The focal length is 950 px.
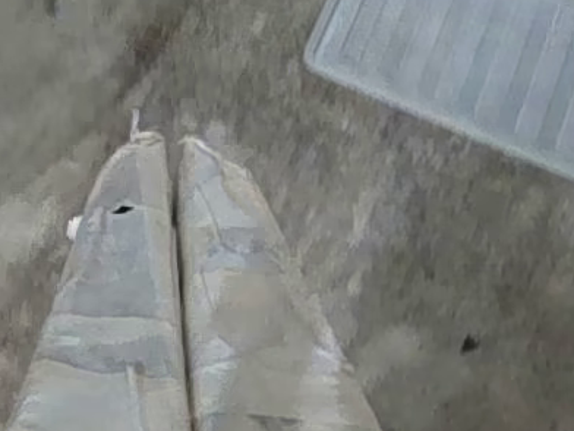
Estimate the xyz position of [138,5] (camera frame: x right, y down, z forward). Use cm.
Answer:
(-12.3, -17.2, 77.1)

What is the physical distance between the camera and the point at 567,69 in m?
0.819

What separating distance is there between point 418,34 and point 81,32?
27.2cm

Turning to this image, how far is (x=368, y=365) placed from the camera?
2.317 feet

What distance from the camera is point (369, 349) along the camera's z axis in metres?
0.711

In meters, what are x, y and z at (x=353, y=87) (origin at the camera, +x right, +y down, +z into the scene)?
(0.048, -0.101, 0.779)

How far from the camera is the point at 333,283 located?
723 millimetres

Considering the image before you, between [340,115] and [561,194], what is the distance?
175 mm

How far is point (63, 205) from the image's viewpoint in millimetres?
702

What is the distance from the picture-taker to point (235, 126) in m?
0.750

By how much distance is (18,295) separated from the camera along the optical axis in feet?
2.204

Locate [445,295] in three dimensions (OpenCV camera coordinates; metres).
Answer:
(0.110, 0.059, 0.737)

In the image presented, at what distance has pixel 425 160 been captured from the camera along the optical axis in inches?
30.34

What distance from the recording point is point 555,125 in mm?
799
